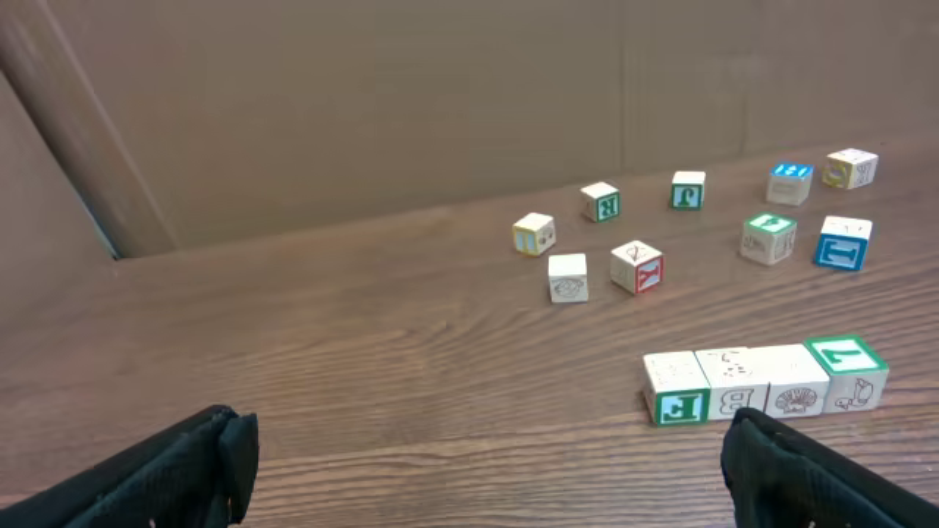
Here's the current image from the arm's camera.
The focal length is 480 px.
Query: Side of the pale cube at (565,264) with respect to the end effector: left or right?
Result: right
Query: I want to know how far the pale cube at (565,264) is from the camera. Use mm.
Result: approximately 393 mm
